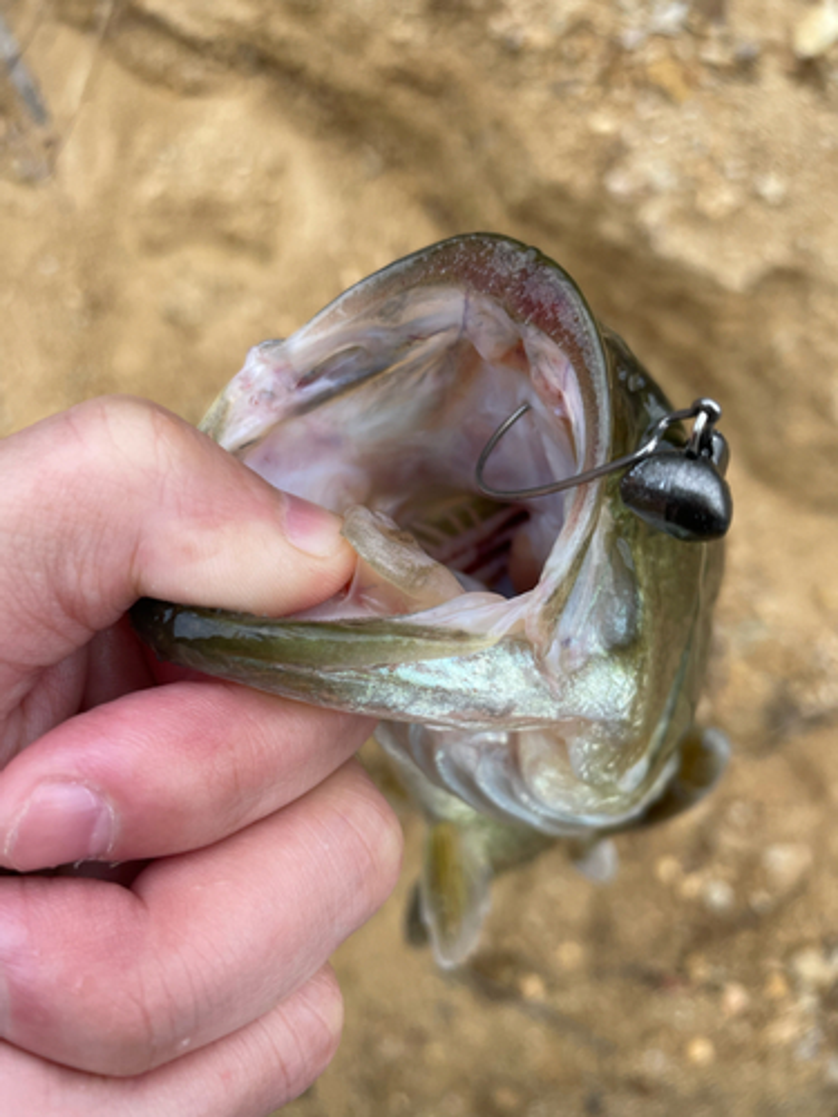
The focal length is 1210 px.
Determine whether the fishing hook at pixel (615, 465) is positioned at a distance of less than 77 mm from the camera.
A. Yes B. No
B. No
Determine whether the spot at pixel (414, 640) is positioned at a distance of less than 400 mm from the camera.
A. Yes B. No
A. Yes
Determine whether the spot at pixel (378, 680) is positioned at a distance of less than 70 mm from the camera.
A. Yes B. No
B. No
Determine whether the spot at pixel (302, 365) is positioned at a distance of less than 400 mm from the camera.
A. No B. Yes
B. Yes
